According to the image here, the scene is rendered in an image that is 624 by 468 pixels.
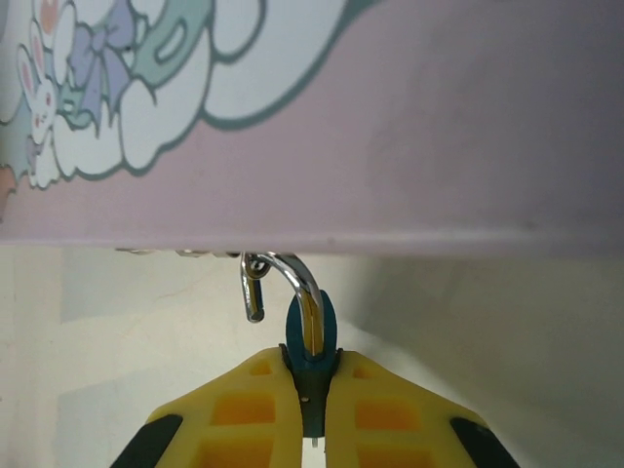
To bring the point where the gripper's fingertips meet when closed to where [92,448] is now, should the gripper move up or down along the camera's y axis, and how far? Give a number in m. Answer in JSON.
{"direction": "down", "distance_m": 0.104}

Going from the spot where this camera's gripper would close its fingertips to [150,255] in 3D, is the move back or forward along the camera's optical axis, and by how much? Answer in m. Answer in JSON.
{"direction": "forward", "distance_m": 0.097}

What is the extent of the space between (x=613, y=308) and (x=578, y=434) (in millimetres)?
27

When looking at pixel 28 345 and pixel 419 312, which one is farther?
pixel 28 345

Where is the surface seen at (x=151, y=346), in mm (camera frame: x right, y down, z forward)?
(-79, 58, 191)

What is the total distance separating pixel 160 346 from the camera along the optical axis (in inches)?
7.31

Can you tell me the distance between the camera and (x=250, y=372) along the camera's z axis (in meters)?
0.078

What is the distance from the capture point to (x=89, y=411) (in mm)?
245

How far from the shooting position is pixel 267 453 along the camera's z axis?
5.8 cm

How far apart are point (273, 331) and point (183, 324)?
0.189ft

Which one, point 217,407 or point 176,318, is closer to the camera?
point 217,407

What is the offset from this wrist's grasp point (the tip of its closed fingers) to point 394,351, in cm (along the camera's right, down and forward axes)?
(2.2, -0.1, 1.1)

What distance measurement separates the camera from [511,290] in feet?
0.282

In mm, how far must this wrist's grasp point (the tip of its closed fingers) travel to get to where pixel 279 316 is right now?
41

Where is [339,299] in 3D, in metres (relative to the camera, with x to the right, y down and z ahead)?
(0.009, 0.020, 0.116)

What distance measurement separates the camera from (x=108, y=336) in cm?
22.4

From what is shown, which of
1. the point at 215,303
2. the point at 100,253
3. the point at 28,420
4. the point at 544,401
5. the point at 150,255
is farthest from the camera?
the point at 28,420

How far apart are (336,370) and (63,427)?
0.956 ft

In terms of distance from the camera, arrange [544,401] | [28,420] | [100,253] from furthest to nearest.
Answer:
[28,420], [100,253], [544,401]

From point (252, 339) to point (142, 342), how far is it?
0.285 ft

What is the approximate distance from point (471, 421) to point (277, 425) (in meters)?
0.031

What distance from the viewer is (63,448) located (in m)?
0.275

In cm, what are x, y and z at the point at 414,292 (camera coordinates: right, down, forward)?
(2.8, 1.6, 10.1)

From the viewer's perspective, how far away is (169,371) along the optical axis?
0.592 ft

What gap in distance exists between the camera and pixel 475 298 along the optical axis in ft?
0.298

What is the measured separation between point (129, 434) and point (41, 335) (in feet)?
0.511
